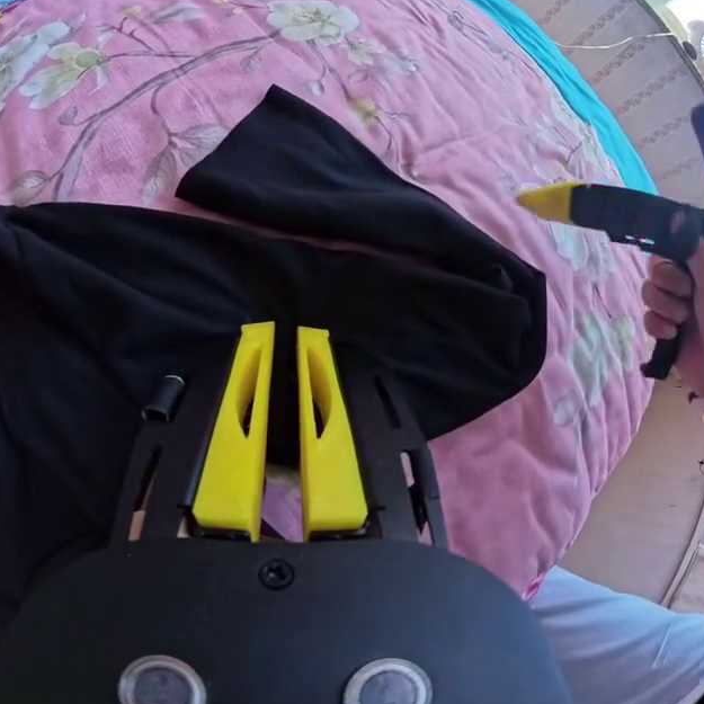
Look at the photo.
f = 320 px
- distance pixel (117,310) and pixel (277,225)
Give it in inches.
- 6.0 inches
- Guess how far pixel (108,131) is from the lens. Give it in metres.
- 0.194 metres
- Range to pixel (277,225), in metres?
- 0.254 metres
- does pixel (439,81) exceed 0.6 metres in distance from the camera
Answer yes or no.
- No
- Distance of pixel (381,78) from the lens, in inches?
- 12.9 inches
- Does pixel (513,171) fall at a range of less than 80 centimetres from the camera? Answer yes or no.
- Yes
